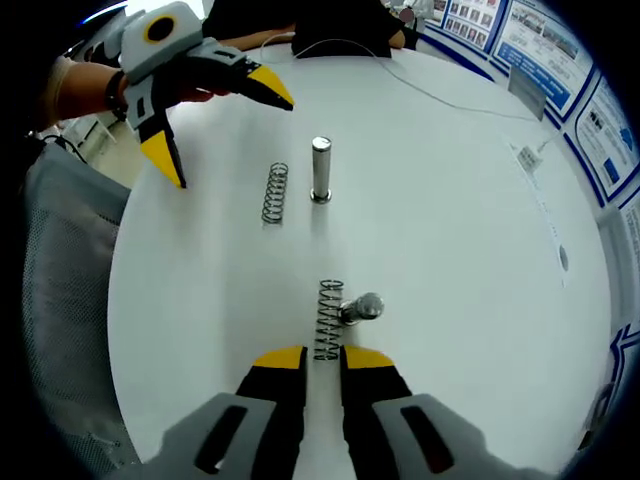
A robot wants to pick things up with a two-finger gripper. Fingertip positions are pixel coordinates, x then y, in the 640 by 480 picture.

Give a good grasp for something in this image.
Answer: [[287, 159], [359, 190]]

